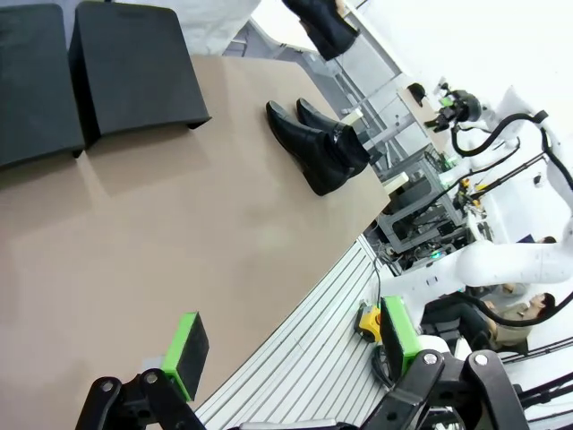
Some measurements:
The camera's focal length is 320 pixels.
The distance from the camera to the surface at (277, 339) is 68.0 centimeters.
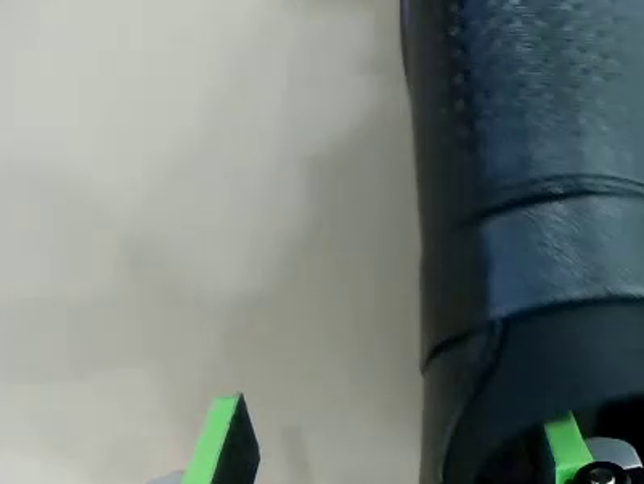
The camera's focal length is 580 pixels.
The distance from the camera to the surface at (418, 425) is 21.7 centimeters.
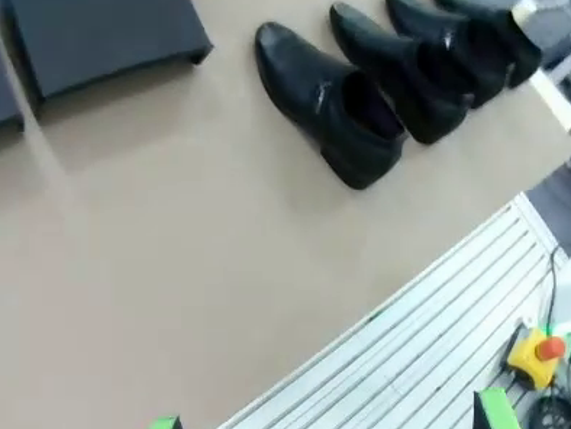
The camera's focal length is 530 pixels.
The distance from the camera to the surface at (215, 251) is 56.6 centimeters.
